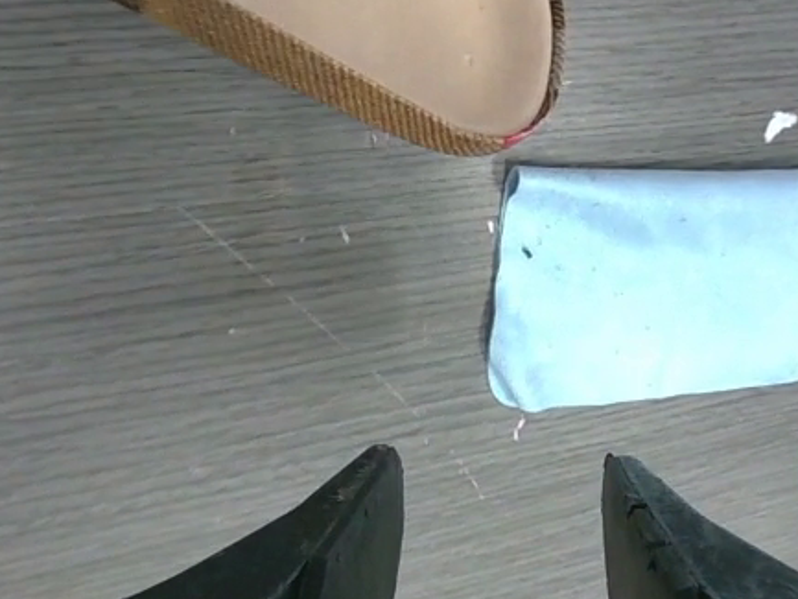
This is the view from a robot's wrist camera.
> What is the current distance between the fingertips and the light blue cloth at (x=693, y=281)? Use cm. Roughly is fine. Just the number.
9
